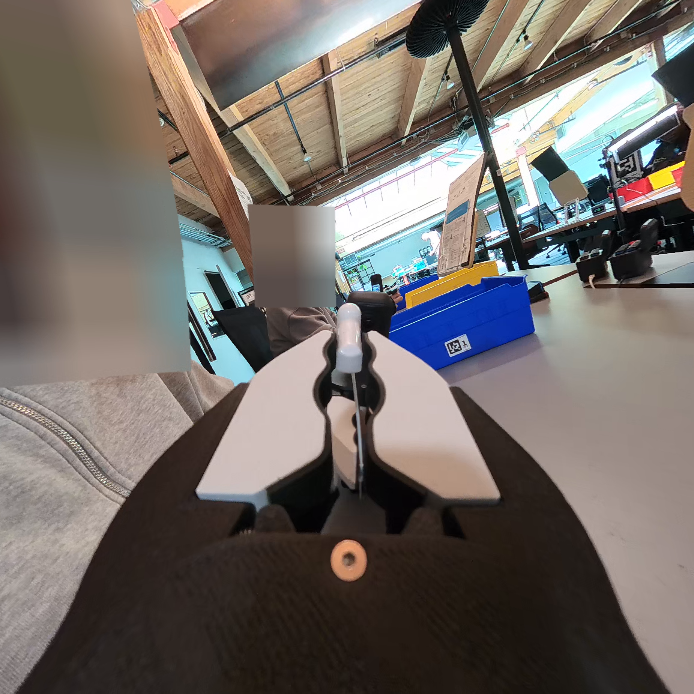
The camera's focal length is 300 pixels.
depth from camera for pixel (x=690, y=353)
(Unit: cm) Around 30.2 centimetres
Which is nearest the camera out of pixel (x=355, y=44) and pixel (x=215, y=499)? Pixel (x=215, y=499)
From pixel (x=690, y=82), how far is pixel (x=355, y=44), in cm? Around 319.6 centimetres
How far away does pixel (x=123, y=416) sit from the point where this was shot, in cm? Around 27.9 centimetres
